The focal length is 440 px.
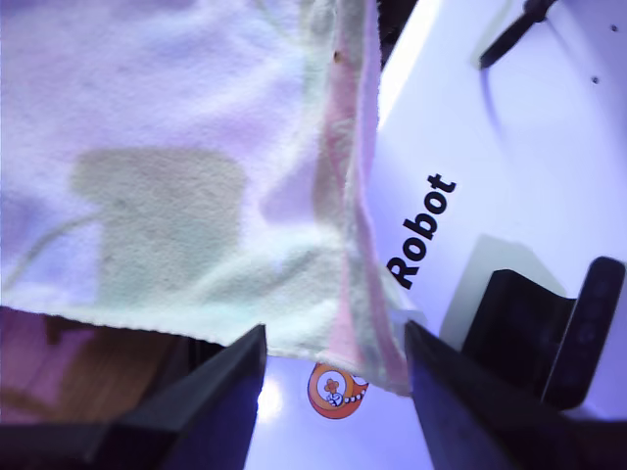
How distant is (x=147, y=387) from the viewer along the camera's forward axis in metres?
0.248

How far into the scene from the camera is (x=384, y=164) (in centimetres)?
28.6

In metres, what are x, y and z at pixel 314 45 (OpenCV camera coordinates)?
(-0.004, -0.129, 0.294)

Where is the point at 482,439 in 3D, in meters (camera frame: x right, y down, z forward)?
(0.030, 0.037, 0.082)

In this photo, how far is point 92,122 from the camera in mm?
259

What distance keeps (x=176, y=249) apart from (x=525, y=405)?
214 mm

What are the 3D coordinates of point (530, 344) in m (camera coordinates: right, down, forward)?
(0.124, 0.061, 0.262)

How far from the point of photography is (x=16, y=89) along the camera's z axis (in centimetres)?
25.3

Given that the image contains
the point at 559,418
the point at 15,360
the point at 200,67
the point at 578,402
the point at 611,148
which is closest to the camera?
the point at 559,418

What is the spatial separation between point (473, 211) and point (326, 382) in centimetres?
14.4

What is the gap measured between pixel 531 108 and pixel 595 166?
62 millimetres

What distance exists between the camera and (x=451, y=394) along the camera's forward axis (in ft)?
0.313

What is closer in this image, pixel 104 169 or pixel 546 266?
pixel 104 169

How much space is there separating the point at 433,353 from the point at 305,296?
14.4 cm

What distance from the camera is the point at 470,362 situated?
10.4 cm

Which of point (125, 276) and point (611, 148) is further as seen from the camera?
point (611, 148)

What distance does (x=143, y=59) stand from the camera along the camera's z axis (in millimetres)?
271

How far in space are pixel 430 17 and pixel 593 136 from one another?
14.5 cm

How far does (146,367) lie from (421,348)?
0.619ft

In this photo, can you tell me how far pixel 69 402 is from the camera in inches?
9.42

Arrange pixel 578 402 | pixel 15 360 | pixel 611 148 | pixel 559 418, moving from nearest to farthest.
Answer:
1. pixel 559 418
2. pixel 578 402
3. pixel 15 360
4. pixel 611 148

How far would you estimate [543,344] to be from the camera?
262mm
